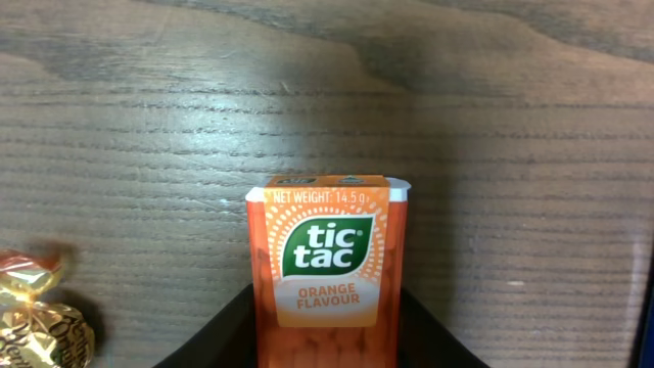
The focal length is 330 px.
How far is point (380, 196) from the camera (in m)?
0.07
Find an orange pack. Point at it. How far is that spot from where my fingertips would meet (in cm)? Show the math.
Where the fingertips would meet: at (320, 307), depth ≈ 9.6 cm
Orange pack: at (328, 220), depth ≈ 7.2 cm
Ahead = object depth − fingertip depth = 7.2 − 9.6 = -2.4 cm
Right of the fingertips ≈ 0.2 cm
Down from the fingertips ≈ -2.8 cm
Distance = √(ahead² + right² + down²) = √((-2.4)² + 0.2² + (-2.8)²) = 3.7 cm
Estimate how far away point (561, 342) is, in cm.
10.2
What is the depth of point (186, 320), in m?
0.10
